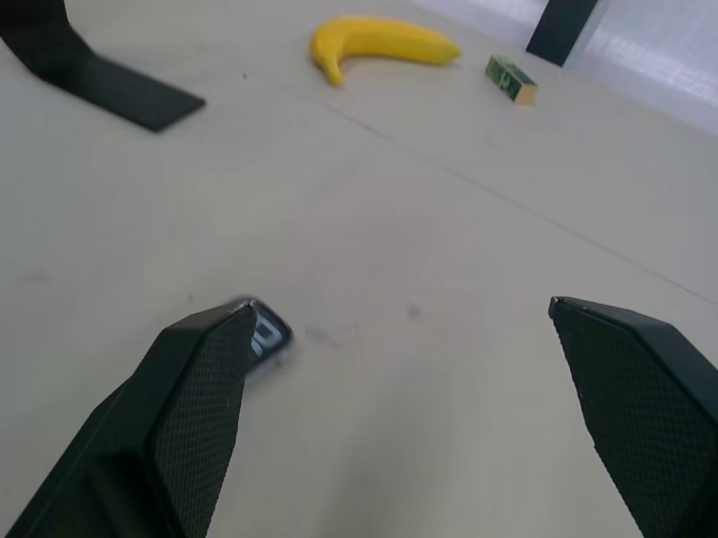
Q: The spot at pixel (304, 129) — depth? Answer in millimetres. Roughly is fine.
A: It's 311 millimeters away.
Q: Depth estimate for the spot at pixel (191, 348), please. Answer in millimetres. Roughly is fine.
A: 71 millimeters from the camera.
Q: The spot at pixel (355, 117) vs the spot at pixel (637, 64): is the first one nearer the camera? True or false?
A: True.
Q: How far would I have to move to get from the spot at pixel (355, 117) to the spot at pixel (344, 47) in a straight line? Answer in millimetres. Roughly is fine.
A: They're about 117 millimeters apart.
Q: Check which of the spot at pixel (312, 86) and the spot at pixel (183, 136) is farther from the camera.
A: I'd go with the spot at pixel (312, 86).
